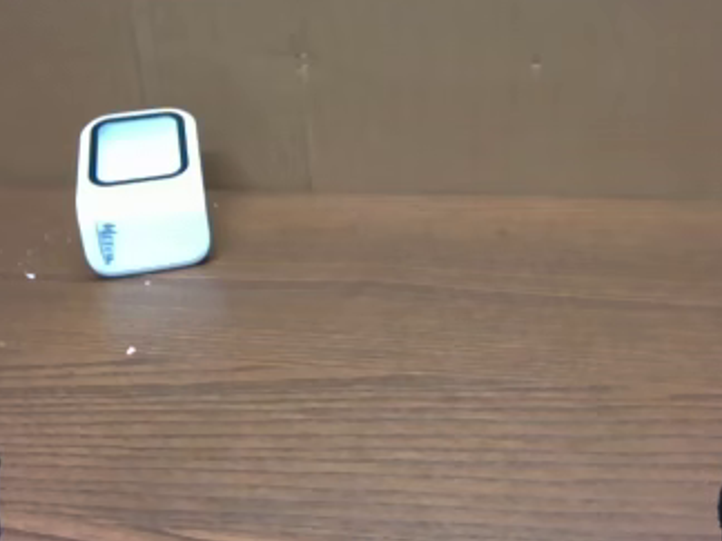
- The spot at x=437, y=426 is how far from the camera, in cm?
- That's 37.7 centimetres.
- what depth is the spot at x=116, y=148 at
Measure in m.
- The spot at x=116, y=148 sits about 0.546 metres away.
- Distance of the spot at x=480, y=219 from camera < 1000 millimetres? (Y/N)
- Y
